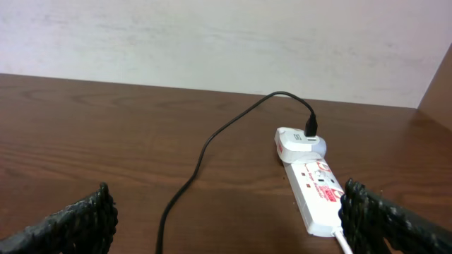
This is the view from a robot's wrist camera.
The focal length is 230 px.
Q: If this image were spun half a turn, would the gripper appear right of the socket at pixel column 318, row 190?
A: yes
Q: To crop the socket at pixel column 318, row 190 out of the photo while keeping the charger at pixel column 311, row 126, which edge should you trim from: top or bottom?
A: bottom
